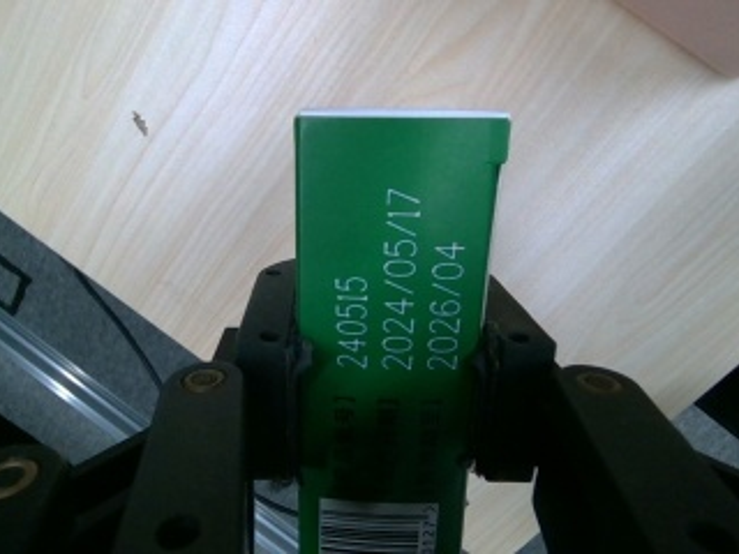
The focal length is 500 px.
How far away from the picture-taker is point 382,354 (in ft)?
0.270

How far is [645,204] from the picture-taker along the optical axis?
29.6cm

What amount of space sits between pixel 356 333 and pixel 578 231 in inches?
10.09

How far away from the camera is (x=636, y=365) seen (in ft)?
1.058

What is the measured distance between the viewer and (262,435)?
8.0 cm

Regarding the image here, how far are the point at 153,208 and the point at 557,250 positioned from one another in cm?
25.4

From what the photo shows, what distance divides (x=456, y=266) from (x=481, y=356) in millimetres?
16

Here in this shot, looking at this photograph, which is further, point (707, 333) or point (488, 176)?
point (707, 333)

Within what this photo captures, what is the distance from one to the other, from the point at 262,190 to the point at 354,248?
0.246 meters

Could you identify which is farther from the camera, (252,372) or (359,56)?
(359,56)

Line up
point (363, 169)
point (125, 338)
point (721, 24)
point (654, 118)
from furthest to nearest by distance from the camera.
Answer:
1. point (125, 338)
2. point (654, 118)
3. point (721, 24)
4. point (363, 169)

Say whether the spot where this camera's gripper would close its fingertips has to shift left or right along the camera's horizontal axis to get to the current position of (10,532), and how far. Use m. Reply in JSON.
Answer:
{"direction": "left", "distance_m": 0.036}

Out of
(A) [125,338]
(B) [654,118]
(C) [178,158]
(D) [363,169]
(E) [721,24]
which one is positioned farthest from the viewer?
(A) [125,338]

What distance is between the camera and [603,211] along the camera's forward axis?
299 millimetres

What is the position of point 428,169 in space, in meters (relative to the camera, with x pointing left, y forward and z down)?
(-0.008, 0.074, -0.016)

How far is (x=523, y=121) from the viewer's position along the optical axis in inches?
11.36

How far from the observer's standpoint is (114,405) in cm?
109.9

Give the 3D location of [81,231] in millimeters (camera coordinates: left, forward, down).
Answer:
(196, 325, -31)

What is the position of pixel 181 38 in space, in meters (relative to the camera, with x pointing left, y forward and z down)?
(0.112, 0.287, -0.142)

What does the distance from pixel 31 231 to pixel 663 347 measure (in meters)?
0.419

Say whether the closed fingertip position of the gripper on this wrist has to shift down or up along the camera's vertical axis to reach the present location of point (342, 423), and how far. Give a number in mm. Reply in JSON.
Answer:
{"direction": "down", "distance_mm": 17}

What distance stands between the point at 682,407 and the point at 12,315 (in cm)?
123.0

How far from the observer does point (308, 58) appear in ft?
0.940

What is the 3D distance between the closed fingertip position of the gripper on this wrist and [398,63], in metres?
0.214

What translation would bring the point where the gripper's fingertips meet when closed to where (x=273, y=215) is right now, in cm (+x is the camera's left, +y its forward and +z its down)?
(6.1, 19.9, -4.6)

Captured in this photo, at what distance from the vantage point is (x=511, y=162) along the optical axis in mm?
295

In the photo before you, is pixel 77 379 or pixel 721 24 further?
pixel 77 379
